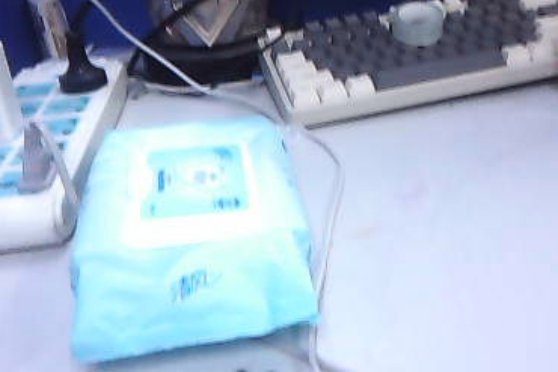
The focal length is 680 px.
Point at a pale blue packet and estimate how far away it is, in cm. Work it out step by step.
Position in the image: (196, 234)
Edge pixels: (73, 249), (308, 224)
Size in pixels = sqrt((308 - 73)**2 + (249 - 224)**2) = 236 px
Physical size ~ 12.0 cm
Depth = focal length * physical size / size in pixels = 680 * 12.0 / 236 = 34.6 cm
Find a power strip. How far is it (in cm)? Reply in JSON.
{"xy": [9, 160], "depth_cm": 46.9}
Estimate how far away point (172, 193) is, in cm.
38.9
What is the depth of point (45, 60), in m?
0.747
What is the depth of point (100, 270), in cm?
33.4
